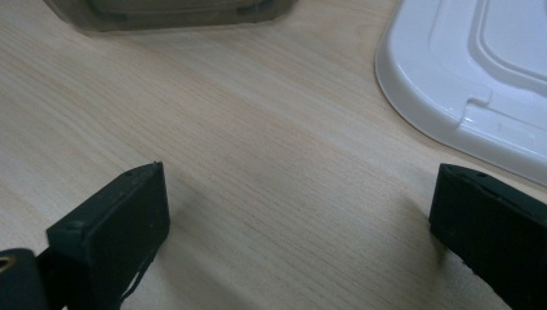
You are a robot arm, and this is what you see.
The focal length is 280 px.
Looking at this photo, what's the depth of pixel <316, 229> (centimeters)?
9.6 cm
Distance from pixel <228, 275> to pixel <103, 129> (centimeters)?
7.9 cm
what is distance between pixel <436, 190> and pixel <316, 229>
In centimeters, please.
3.9 cm
what depth is pixel <506, 23> at
In centimeters, please.
12.7 cm
